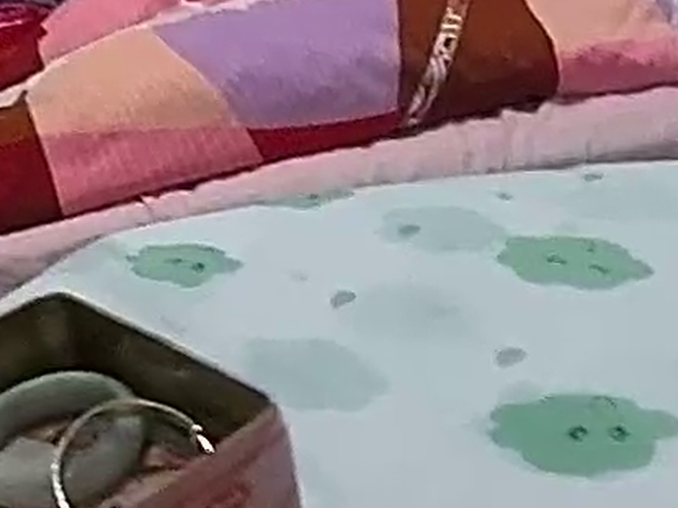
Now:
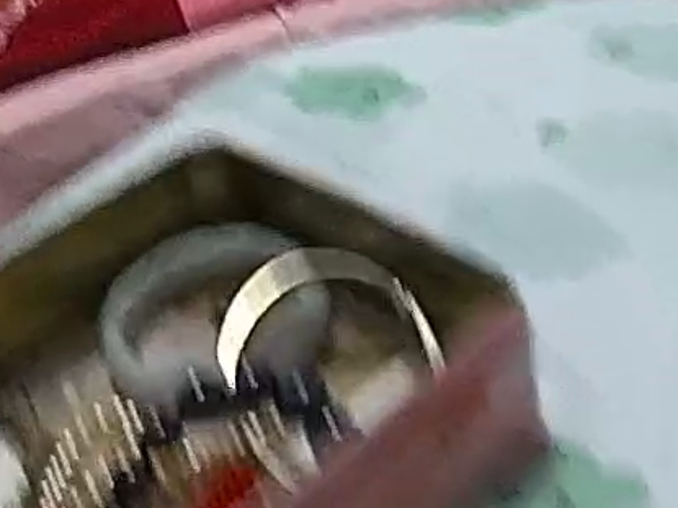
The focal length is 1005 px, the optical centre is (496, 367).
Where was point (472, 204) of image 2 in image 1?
[266, 353]
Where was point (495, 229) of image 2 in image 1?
[282, 372]
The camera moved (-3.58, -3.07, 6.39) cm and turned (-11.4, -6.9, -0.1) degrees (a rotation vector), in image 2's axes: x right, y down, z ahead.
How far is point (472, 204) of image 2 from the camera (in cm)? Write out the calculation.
In image 1: (266, 353)
Lens distortion: small
Corrected for the turn = (266, 353) rotated by (11.4, 6.9, 0.1) degrees = (387, 152)
Disparity in x = 387 - 472 = -85 px
Pixels from centre = 387 - 496 = -109 px
Depth = (focal length · move right - pixels from centre · move ahead) / disparity = (1005 · (-3.58) - (-109) · 6.39) / (-85) = (-3597.9 - (-696.51)) / (-85) = -2901.39 / (-85) = 34.1 cm
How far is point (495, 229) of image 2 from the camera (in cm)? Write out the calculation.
In image 1: (282, 372)
Lens distortion: small
Corrected for the turn = (282, 372) rotated by (11.4, 6.9, 0.1) degrees = (404, 171)
Disparity in x = 404 - 495 = -91 px
Pixels from centre = 404 - 496 = -92 px
Depth = (focal length · move right - pixels from centre · move ahead) / disparity = (1005 · (-3.58) - (-92) · 6.39) / (-91) = (-3597.9 - (-587.88)) / (-91) = -3010.02 / (-91) = 33.1 cm
